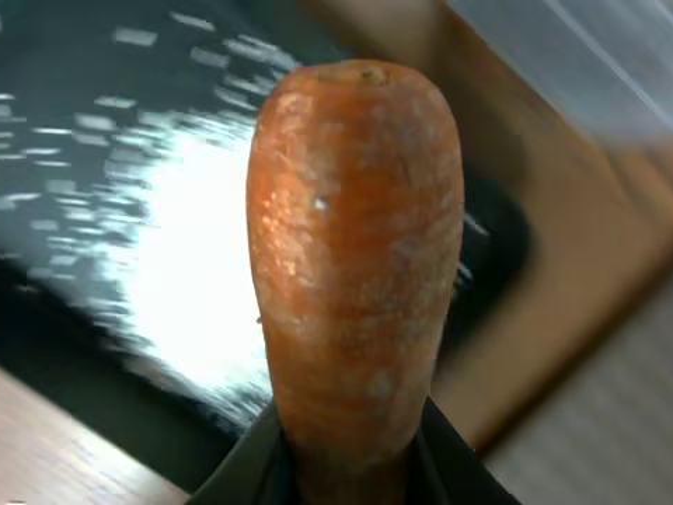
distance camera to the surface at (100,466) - 24.0cm.
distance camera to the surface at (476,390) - 24.2cm.
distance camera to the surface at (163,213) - 21.5cm.
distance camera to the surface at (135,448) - 20.8cm.
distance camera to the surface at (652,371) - 24.4cm.
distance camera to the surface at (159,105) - 20.7cm.
